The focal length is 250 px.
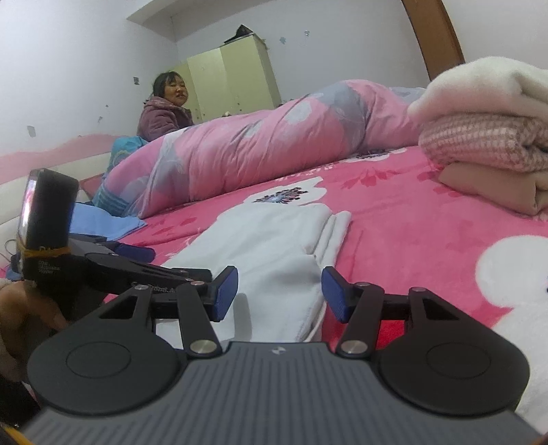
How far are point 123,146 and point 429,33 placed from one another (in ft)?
8.15

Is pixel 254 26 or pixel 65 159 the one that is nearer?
pixel 65 159

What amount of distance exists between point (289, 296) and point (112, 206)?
0.95 meters

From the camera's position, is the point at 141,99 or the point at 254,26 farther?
the point at 254,26

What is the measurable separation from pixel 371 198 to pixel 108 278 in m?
0.38

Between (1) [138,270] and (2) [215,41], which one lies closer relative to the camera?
(1) [138,270]

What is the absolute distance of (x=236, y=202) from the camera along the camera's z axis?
648 mm

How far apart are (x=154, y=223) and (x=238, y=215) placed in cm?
45.8

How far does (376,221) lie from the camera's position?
0.31 m

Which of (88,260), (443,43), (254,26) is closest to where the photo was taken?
(88,260)

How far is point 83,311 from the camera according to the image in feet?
0.47

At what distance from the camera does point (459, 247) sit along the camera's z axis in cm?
18.6

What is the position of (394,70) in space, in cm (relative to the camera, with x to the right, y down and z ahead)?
(116.3, -144.9, 211.9)

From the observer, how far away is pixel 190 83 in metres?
2.20

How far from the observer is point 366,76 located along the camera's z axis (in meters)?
2.21

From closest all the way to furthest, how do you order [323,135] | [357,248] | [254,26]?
[357,248], [323,135], [254,26]

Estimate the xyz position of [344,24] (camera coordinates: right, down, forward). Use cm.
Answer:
(66.8, -196.3, 206.9)

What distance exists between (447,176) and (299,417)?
436 millimetres

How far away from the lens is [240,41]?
78.37 inches

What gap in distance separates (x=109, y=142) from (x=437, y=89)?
1.96 m

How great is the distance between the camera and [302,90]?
7.897 ft

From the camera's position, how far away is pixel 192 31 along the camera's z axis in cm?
242.5

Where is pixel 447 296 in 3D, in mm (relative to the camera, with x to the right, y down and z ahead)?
(112, 55, 137)
